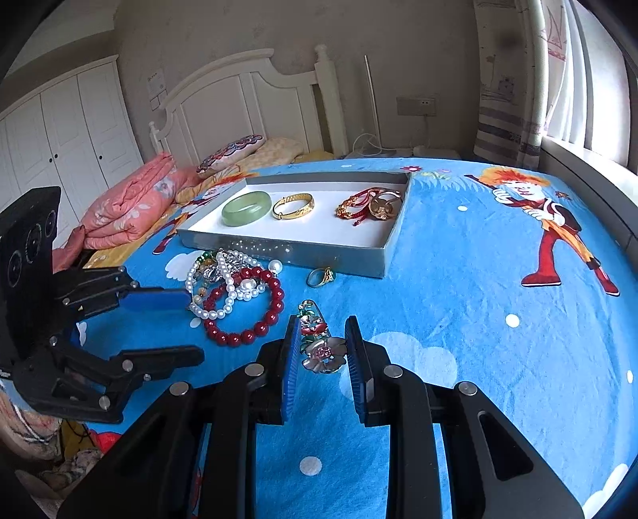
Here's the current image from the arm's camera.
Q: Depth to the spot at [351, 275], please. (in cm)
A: Approximately 21.4 cm
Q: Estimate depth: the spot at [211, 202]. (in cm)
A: Approximately 35.7 cm
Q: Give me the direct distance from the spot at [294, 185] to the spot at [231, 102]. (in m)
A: Approximately 1.173 m
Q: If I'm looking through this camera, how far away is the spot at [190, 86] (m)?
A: Approximately 1.085 m
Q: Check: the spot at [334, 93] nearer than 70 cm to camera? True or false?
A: False
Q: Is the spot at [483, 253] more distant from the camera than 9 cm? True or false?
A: True
